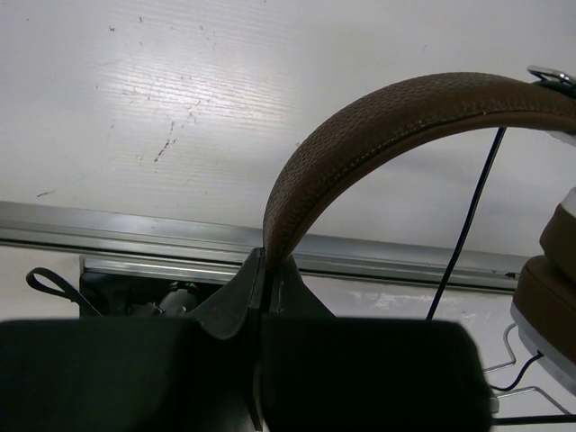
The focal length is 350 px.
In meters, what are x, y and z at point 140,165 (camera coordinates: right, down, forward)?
(-0.136, -0.050, 0.325)

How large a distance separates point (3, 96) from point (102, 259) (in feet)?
0.54

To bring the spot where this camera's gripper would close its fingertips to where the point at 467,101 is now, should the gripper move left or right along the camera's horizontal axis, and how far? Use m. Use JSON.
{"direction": "right", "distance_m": 0.056}

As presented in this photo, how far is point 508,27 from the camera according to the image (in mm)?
316

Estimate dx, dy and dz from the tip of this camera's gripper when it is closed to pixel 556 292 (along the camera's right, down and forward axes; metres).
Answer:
(0.130, 0.017, 0.012)

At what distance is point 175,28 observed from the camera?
0.30 m

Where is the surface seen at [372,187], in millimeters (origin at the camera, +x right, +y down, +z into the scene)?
(81, -31, 342)

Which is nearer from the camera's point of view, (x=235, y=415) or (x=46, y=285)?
(x=235, y=415)

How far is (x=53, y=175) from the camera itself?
0.32 meters

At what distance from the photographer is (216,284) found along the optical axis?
349 millimetres

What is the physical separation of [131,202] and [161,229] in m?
0.04

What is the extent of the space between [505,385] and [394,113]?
426 mm

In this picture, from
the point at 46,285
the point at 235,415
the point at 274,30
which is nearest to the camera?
the point at 235,415

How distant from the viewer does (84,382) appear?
0.099 feet

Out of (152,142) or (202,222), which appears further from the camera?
(202,222)

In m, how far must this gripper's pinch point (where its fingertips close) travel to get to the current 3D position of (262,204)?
0.19

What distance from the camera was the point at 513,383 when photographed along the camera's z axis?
39.0 cm

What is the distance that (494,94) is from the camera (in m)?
0.10

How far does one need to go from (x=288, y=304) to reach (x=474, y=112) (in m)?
0.07

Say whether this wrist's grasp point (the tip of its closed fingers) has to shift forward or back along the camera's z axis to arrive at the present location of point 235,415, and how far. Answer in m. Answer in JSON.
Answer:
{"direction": "back", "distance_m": 0.082}

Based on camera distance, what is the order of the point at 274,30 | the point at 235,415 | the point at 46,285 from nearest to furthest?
1. the point at 235,415
2. the point at 274,30
3. the point at 46,285

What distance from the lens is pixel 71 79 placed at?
0.30 m

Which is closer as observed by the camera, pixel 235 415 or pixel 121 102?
pixel 235 415

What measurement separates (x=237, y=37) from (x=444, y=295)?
0.32 m

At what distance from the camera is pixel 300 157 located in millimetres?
116

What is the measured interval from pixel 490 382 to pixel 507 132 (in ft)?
0.90

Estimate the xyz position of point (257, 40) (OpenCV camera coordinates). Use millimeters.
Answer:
(-26, -156, 307)
